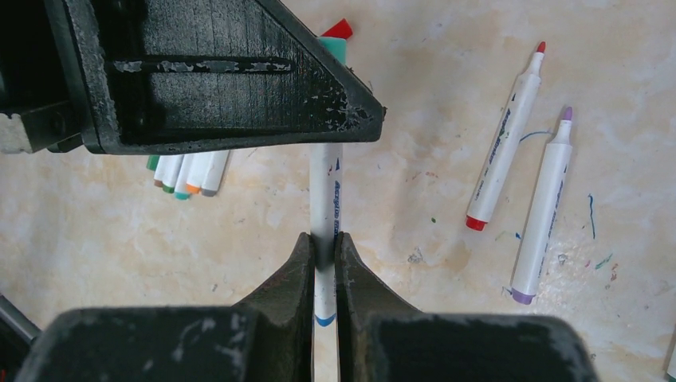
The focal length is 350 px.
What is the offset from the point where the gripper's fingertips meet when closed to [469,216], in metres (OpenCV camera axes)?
(0.082, -0.007, 0.054)

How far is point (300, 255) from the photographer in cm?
11.3

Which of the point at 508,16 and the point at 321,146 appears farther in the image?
the point at 508,16

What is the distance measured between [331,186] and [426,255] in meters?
0.12

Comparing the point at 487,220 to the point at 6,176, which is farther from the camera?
the point at 6,176

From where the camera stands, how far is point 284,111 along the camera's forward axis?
4.31 inches

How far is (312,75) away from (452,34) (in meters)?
0.15

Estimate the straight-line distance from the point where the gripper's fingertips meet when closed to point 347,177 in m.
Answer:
0.10

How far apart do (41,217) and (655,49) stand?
0.54m

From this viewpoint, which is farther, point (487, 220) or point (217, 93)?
point (487, 220)

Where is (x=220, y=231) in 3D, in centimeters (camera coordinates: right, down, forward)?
(-9.7, 3.1, 28.4)

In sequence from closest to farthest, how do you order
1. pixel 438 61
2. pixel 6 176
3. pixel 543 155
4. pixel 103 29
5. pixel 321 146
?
pixel 103 29
pixel 321 146
pixel 543 155
pixel 438 61
pixel 6 176

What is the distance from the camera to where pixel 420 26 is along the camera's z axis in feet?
0.72

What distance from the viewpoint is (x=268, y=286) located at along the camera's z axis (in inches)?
3.49

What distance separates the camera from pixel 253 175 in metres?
0.27

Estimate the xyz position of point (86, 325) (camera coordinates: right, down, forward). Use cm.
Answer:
(-2.5, 1.3, 3.4)

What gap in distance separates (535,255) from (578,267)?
2.7 centimetres

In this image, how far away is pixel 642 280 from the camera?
0.18m

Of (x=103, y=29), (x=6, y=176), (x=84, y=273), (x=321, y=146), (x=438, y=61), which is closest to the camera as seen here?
(x=103, y=29)

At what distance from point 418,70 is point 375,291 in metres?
0.18

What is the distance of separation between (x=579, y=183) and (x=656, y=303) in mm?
72

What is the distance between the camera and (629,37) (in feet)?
0.59

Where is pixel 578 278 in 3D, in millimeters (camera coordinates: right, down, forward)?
(135, 48, 192)

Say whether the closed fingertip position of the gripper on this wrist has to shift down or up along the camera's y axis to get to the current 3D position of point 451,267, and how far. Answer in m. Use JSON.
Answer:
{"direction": "down", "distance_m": 0.026}

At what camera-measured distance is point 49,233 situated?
1.219 feet

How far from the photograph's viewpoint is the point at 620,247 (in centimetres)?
18.4

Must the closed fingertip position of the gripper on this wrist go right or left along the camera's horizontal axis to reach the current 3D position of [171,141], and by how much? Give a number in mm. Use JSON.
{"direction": "left", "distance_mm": 45}
